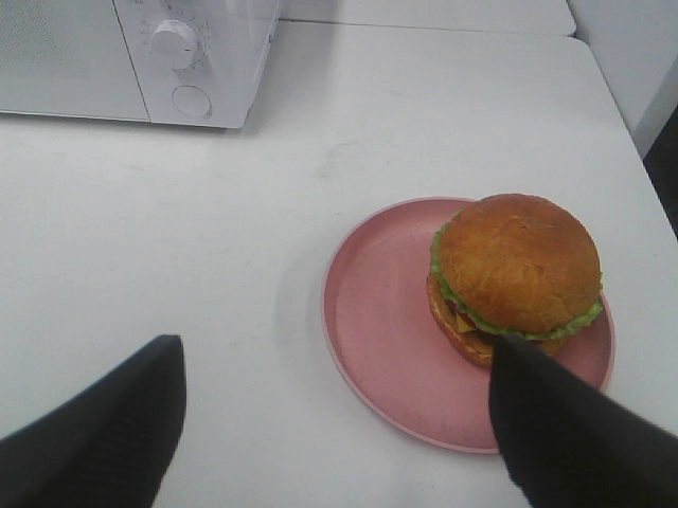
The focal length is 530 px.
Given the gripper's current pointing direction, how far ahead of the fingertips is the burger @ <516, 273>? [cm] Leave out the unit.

19.2

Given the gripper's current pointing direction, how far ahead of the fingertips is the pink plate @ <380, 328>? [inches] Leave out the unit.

9.6

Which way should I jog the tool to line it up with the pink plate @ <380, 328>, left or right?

right

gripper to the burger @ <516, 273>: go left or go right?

right

